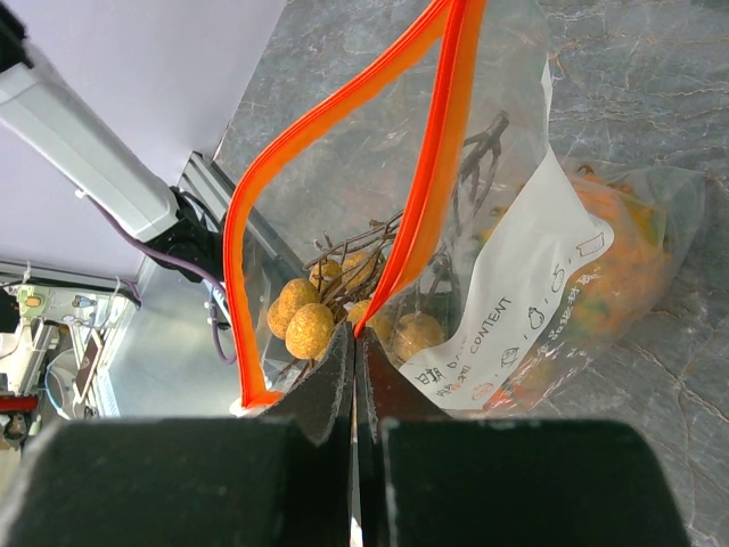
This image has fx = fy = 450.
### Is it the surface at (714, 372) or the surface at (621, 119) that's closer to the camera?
the surface at (714, 372)

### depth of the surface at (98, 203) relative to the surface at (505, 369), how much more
26.9 centimeters

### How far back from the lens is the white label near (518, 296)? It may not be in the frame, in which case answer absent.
17.1 centimeters

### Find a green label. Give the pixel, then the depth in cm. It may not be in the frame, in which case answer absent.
absent

